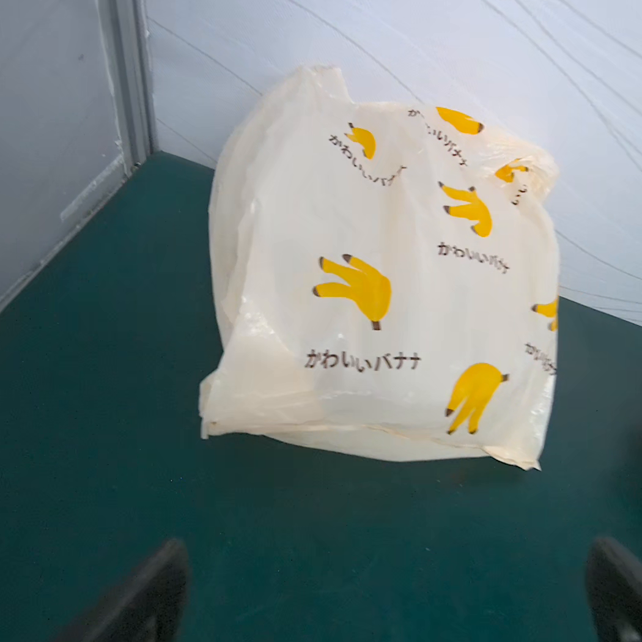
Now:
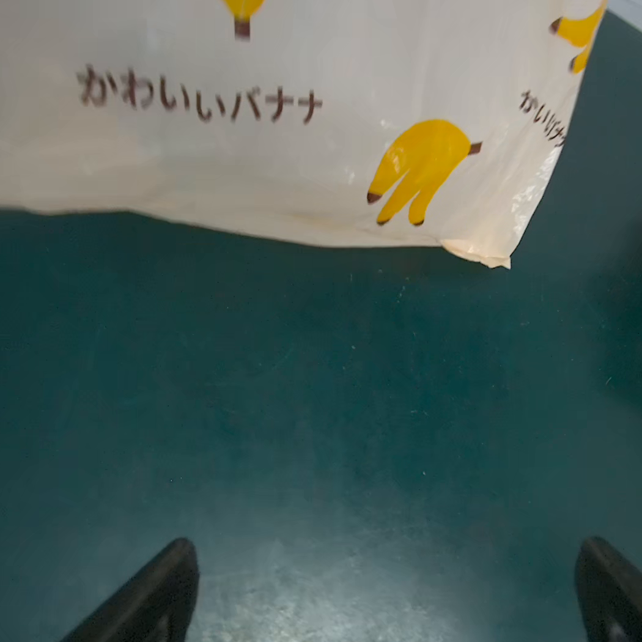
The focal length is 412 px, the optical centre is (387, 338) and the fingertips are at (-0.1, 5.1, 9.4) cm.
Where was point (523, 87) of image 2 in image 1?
[525, 340]
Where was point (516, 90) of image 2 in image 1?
[521, 342]
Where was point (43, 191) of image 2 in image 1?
[267, 419]
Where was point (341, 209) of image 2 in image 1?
[430, 422]
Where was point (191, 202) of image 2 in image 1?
[341, 424]
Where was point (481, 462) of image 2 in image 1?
out of view
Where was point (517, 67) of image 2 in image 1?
[519, 330]
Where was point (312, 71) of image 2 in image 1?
[413, 342]
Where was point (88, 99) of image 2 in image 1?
[307, 365]
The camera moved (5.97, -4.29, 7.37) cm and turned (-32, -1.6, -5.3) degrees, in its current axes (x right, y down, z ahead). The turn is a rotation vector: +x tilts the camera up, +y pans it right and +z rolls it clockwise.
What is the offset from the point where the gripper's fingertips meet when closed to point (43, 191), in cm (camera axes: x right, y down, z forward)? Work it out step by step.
Same point in image 1: (267, 419)
Lens distortion: small
With the camera's turn undone = (267, 419) rotated by (32, 1.6, 5.3) degrees = (277, 169)
Shift in x = 277 - 43 = 234 px
Pixels from centre = 277 - 387 = -110 px
Depth = (focal length · move right - pixels from centre · move ahead) / shift = (412 · 5.97 - (-110) · 7.37) / 234 = (2459.64 - (-810.7)) / 234 = 3270.34 / 234 = 14.0 cm
Right of the camera ≈ -11.8 cm
Down from the camera ≈ -4.7 cm
Offset = (right, down, depth) - fingertips = (-11.8, -4.7, 14.0) - (-0.1, 5.1, 9.4) = (-11.7, -9.8, 4.6) cm
Is that point where the fingertips would close? no
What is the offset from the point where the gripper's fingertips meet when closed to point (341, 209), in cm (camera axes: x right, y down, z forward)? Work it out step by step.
Same point in image 1: (430, 422)
Lens distortion: small
With the camera's turn undone = (430, 422) rotated by (32, 1.6, 5.3) degrees = (447, 189)
Shift in x = 447 - 341 = 106 px
Pixels from centre = 447 - 387 = 60 px
Depth = (focal length · move right - pixels from centre · move ahead) / shift = (412 · 5.97 - 60 · 7.37) / 106 = (2459.64 - 442.2) / 106 = 2017.44 / 106 = 19.0 cm
Right of the camera ≈ -2.2 cm
Down from the camera ≈ -5.6 cm
Offset = (right, down, depth) - fingertips = (-2.2, -5.6, 19.0) - (-0.1, 5.1, 9.4) = (-2.1, -10.7, 9.6) cm
Is that point where the fingertips would close? no
